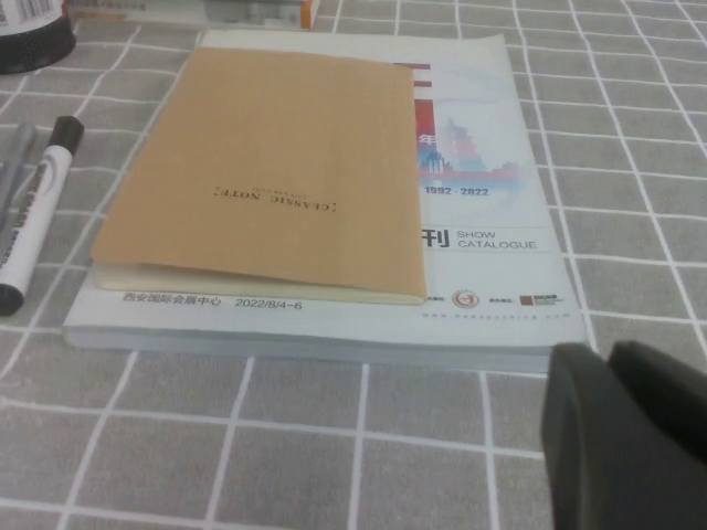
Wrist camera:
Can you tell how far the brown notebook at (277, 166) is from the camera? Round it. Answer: The brown notebook at (277, 166) appears at a camera distance of 35 cm.
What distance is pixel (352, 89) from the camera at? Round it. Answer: The estimated depth of pixel (352, 89) from the camera is 41 cm.
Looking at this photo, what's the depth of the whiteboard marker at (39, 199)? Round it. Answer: The depth of the whiteboard marker at (39, 199) is 33 cm.
